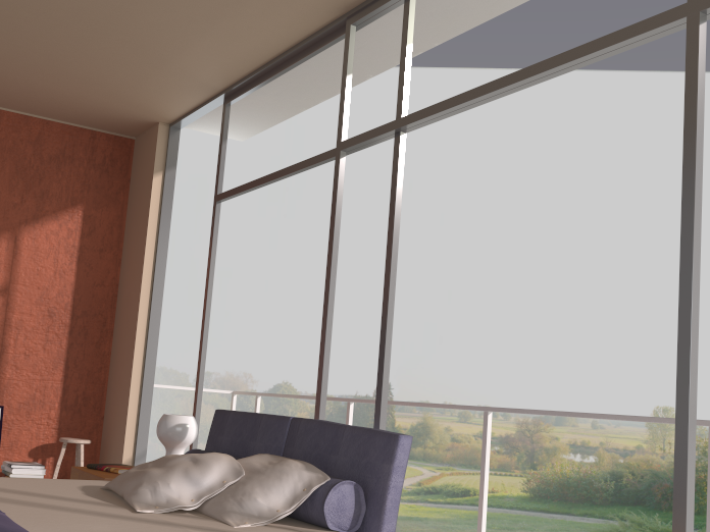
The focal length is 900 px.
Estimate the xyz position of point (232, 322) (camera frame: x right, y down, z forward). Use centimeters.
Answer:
(-331, 153, 2424)

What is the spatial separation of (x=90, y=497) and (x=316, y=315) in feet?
66.9

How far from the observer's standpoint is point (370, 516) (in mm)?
3308

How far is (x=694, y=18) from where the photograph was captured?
9.87 feet

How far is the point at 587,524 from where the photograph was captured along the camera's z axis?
2233 cm

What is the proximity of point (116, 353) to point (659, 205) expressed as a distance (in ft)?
62.3

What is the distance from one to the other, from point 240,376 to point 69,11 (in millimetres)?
19331

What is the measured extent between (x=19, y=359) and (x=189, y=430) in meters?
2.78

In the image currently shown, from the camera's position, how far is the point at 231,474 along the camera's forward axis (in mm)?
3521

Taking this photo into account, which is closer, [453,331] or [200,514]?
[200,514]

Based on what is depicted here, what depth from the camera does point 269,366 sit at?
23917mm

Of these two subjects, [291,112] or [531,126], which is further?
[531,126]

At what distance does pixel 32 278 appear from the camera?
23.3 ft

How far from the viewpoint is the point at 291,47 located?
5513mm

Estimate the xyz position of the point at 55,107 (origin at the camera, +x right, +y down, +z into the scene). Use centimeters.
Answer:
(-234, -124, 700)

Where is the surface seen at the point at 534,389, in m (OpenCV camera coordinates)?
(4.52, 3.14, 23.02)

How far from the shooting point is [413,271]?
940 inches

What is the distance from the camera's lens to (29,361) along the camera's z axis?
7.02 meters

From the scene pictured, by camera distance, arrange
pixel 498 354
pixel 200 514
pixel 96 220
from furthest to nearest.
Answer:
pixel 498 354
pixel 96 220
pixel 200 514

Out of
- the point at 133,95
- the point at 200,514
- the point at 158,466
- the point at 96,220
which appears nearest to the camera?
the point at 200,514

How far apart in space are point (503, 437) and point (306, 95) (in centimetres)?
1793

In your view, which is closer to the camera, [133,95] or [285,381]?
[133,95]

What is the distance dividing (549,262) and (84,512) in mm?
21193
